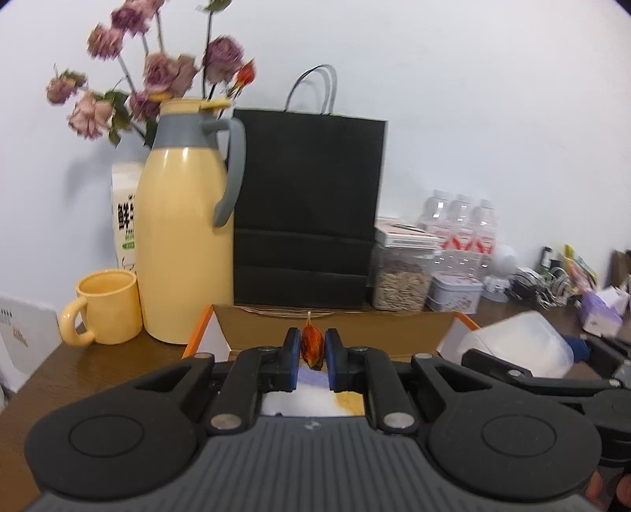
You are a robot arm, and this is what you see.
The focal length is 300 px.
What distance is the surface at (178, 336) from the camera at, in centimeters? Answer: approx. 34.4 cm
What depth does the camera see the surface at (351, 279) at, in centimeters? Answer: approx. 50.1 cm
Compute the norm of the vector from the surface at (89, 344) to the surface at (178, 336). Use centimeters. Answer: approx. 13.4 cm
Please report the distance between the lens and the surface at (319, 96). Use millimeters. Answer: approx. 518 mm
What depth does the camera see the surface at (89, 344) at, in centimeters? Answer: approx. 29.8 cm
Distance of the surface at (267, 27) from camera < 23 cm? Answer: no
